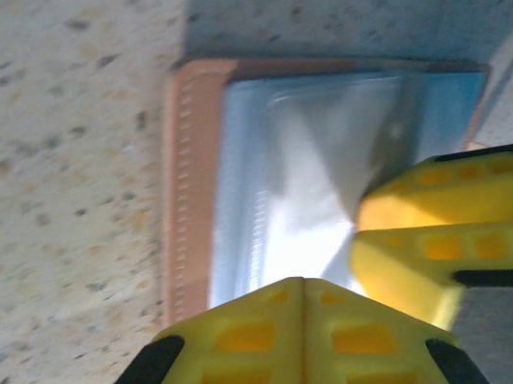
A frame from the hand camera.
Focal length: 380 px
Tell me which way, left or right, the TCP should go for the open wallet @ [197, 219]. left
